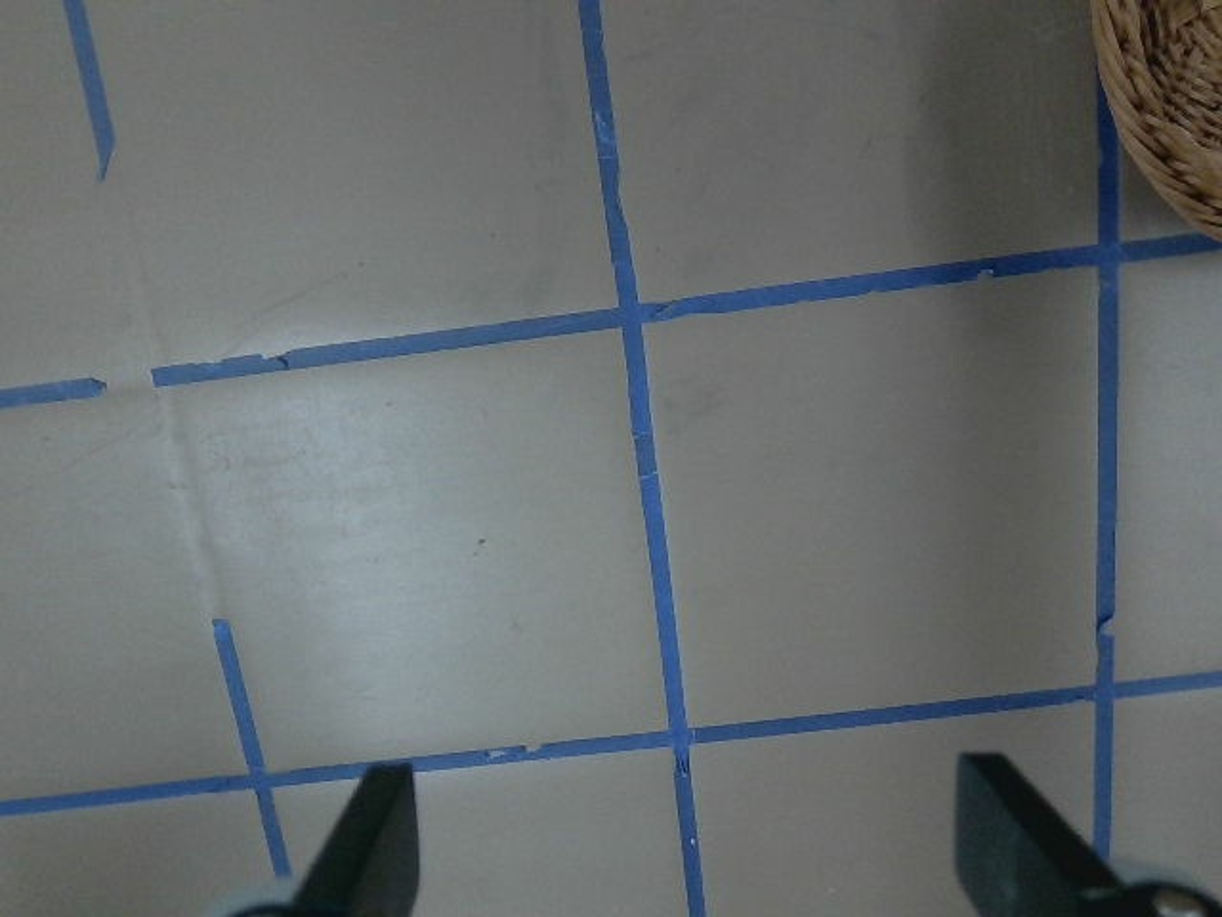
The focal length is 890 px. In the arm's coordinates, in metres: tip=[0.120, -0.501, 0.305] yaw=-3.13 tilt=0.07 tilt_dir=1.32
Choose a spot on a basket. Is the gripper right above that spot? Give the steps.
Basket: pixel (1159, 46)
Going straight down, the gripper lands at: (653, 470)
Offset right in the picture ≈ 0.229 m
Offset up in the picture ≈ 0.193 m
Picture right, in the arm's axes = (cos(yaw), sin(yaw)) = (cos(-3.13), sin(-3.13)) = (-1.000, -0.012)
Picture up, in the arm's axes = (-sin(yaw), cos(yaw)) = (0.012, -1.000)
Move = offset right × picture right + offset up × picture up = 0.229 × (-1.000, -0.012) + 0.193 × (0.012, -1.000) = (-0.227, -0.196) m
Goal = tip + move = (0.120, -0.501) + (-0.227, -0.196) = (-0.107, -0.697) m
Length of the move = √((-0.227)² + (-0.196)²) = 0.300 m
Lined up (within 0.02 m)? 0.300 ≥ 0.02, so no
